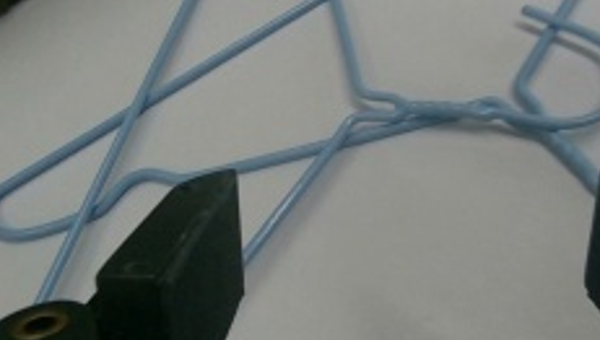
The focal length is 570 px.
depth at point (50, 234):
240 mm
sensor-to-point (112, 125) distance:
261 mm
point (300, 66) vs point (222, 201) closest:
Point (222, 201)
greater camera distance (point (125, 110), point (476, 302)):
Point (125, 110)
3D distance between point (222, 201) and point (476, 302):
117 mm
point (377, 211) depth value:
204 mm
